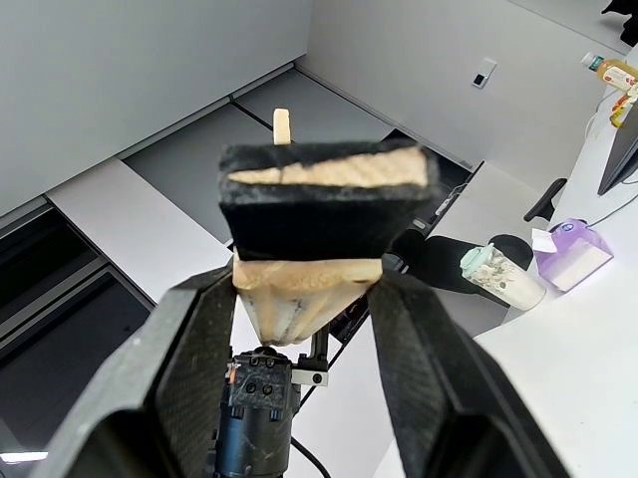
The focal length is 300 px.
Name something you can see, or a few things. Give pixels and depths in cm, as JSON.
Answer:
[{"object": "black foam-like cap", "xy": [325, 214], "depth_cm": 7.1}]

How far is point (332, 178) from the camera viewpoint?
0.068 metres

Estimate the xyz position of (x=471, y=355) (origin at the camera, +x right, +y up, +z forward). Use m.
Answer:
(0.032, -0.020, 0.061)

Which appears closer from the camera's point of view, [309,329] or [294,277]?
[294,277]

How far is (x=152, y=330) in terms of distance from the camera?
0.212ft

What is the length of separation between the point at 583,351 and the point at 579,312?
3.71 inches

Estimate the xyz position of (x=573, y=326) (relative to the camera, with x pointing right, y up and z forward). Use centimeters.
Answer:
(40.8, -10.9, 47.1)

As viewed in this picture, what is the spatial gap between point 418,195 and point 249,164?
3.8cm

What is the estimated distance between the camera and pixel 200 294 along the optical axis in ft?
0.249

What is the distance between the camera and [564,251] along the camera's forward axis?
20.75 inches

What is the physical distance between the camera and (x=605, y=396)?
0.333 m

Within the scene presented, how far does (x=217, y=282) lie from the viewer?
82 millimetres

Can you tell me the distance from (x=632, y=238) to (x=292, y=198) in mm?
666

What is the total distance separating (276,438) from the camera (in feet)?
0.569

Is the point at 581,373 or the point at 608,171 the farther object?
the point at 608,171

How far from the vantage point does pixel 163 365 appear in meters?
0.058

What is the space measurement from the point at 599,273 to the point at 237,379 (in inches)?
24.16

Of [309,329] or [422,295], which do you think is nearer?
[422,295]
